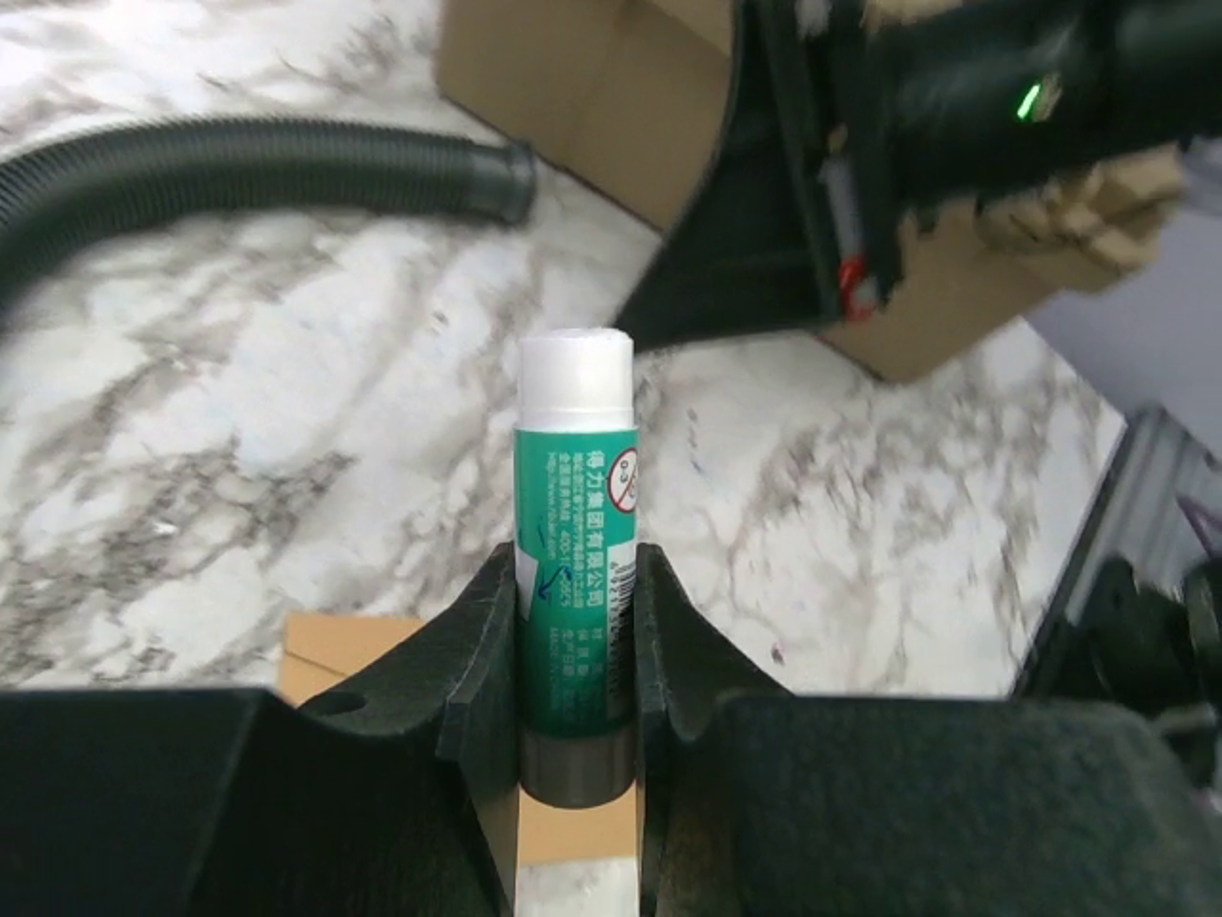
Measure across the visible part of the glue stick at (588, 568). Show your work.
Physical size ≈ 1.8 cm
Edge pixels: (516, 568), (634, 568)
Apparent size = 634 − 516 = 118 px
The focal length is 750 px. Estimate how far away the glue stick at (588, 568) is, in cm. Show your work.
Depth = focal length × physical size ÷ apparent size = 750 × 1.8 ÷ 118 = 11.4 cm
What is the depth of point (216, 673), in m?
0.319
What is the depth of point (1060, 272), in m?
0.421
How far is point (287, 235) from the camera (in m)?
0.425
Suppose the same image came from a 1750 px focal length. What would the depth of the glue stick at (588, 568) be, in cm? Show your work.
Depth = focal length × physical size ÷ apparent size = 1750 × 1.8 ÷ 118 = 26.7 cm
